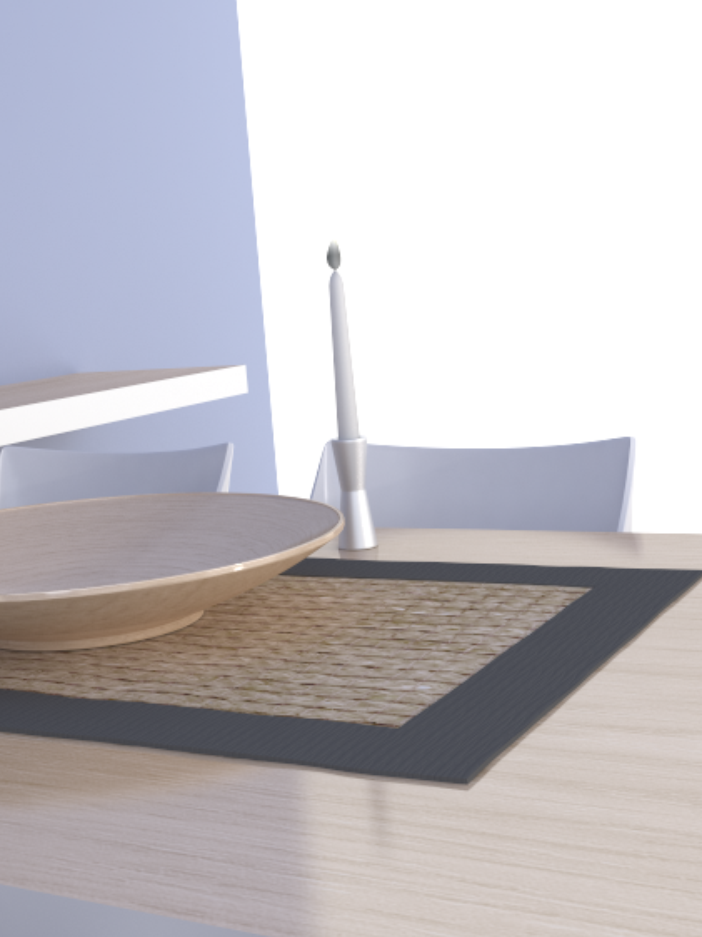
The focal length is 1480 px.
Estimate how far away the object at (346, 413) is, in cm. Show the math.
Edge pixels: (337, 244), (356, 549)
True span ~ 34.3 cm
Span in pixels = sqrt((356 - 337)**2 + (549 - 244)**2) = 306 px
Distance from the camera = focal length * true span / span in pixels = 1480 * 34.3 / 306 = 165.9 cm
